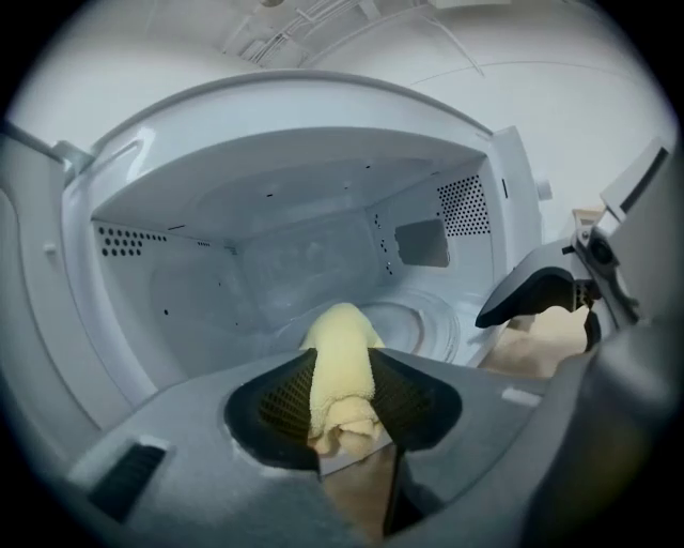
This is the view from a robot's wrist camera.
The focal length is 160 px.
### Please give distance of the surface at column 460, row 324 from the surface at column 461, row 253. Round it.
They're about 0.09 m apart.

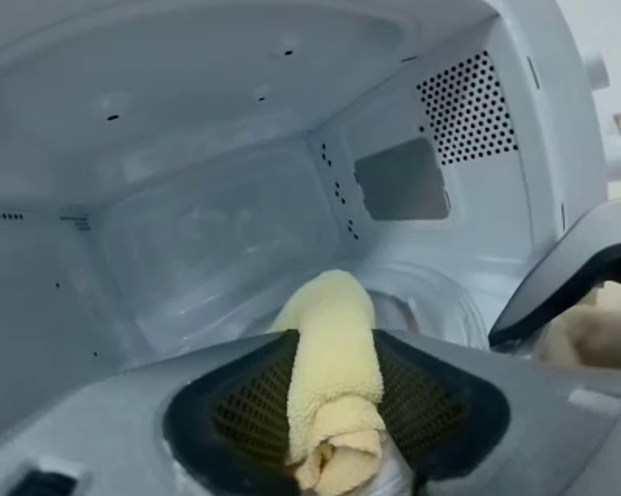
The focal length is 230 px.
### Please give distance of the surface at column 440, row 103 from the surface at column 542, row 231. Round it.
They're about 0.11 m apart.

